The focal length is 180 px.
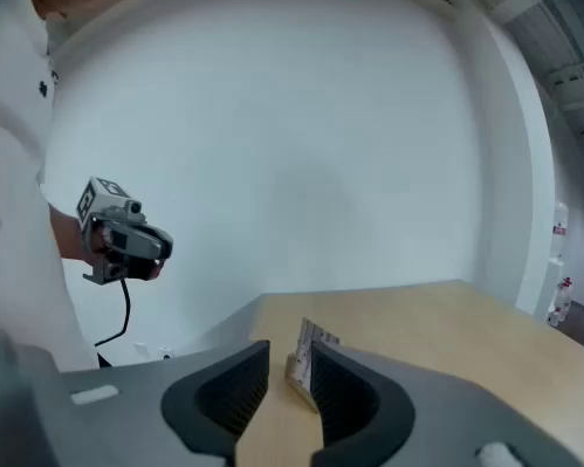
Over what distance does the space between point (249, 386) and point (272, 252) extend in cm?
57.1

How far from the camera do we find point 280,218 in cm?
63.3

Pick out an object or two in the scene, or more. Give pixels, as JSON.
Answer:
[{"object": "holder", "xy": [300, 372]}]

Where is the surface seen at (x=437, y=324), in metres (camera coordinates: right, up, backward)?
(0.440, -0.260, -0.399)

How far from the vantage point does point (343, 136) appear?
606 mm

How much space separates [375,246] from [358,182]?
0.824 feet

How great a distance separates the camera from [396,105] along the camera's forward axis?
0.59 metres

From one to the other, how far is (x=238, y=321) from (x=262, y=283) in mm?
213

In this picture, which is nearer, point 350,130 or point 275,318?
point 275,318

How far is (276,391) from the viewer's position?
0.26 metres

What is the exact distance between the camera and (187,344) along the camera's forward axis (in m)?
0.69

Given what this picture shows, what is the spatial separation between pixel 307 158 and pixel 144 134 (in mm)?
689

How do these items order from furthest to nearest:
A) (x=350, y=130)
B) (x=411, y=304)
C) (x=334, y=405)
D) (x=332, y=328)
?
(x=350, y=130) > (x=411, y=304) > (x=332, y=328) > (x=334, y=405)

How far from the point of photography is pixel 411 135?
605 millimetres

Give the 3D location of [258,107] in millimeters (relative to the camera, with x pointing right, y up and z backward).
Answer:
(-122, 470, -588)

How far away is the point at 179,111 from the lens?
57.8cm

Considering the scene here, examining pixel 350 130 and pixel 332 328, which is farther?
pixel 350 130

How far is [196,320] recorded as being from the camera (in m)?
0.67
